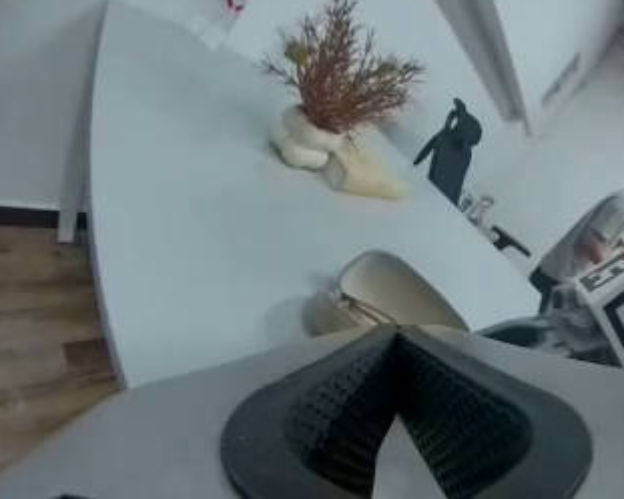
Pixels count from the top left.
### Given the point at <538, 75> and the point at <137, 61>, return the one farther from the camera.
The point at <538, 75>.

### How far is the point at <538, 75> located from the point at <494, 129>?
Roughly 2.2 ft.

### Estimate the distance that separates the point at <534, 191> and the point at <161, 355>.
Roughly 11.2 ft.

